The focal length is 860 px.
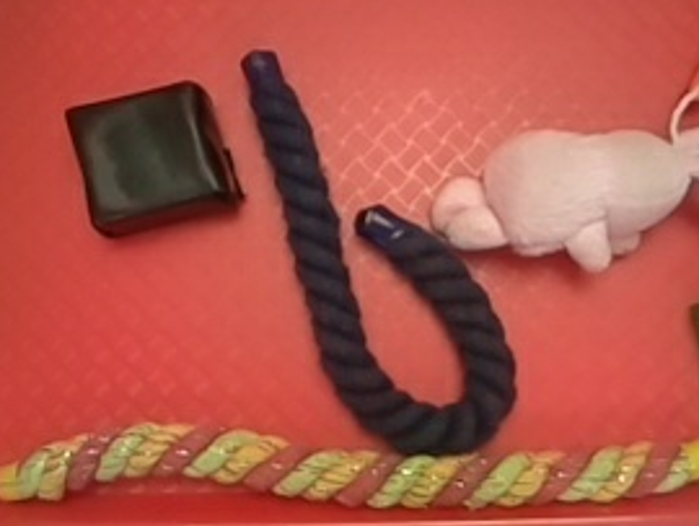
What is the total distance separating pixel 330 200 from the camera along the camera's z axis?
0.29 metres

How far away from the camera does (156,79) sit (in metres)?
0.31

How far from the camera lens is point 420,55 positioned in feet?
1.01

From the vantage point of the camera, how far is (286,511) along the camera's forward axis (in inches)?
10.98

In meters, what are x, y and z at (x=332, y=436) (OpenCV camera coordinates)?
(-0.006, 0.059, 0.289)

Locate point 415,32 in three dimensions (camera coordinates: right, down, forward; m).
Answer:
(0.023, -0.083, 0.309)

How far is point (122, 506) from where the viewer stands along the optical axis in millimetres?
284

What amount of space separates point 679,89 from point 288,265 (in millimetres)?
152

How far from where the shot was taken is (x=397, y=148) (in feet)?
0.99

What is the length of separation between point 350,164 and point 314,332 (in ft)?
0.20

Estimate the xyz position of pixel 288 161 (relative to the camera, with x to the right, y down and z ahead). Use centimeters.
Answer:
(-2.1, -3.4, 29.3)

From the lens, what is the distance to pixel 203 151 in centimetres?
29.0

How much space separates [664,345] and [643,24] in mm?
116

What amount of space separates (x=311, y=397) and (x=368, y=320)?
33mm

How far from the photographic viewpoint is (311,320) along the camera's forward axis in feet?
0.97

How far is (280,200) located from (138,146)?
0.05 metres

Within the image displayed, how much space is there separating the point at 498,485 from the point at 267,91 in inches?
6.04

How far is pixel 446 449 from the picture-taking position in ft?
0.92
